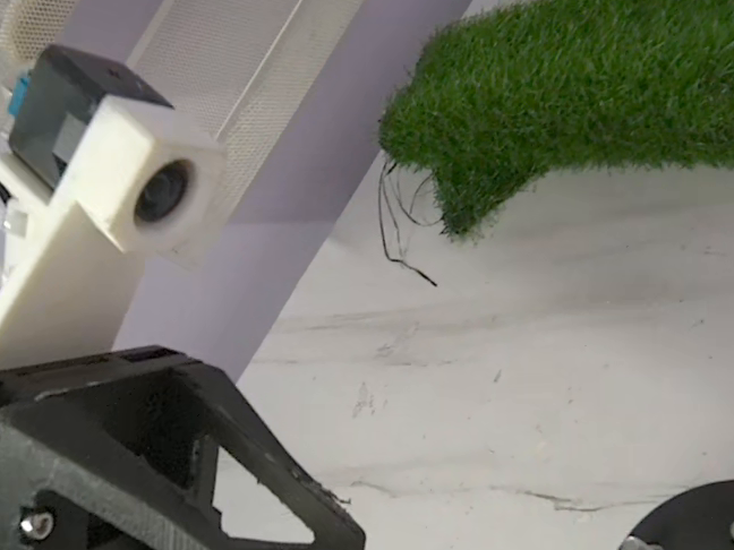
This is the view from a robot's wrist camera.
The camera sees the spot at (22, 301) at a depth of 20.2 cm.
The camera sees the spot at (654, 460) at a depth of 41.8 cm.
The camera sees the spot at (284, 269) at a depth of 80.3 cm.
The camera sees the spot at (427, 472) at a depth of 52.5 cm.
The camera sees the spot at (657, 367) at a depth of 44.6 cm.
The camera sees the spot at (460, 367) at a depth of 55.3 cm.
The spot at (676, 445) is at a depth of 41.4 cm.
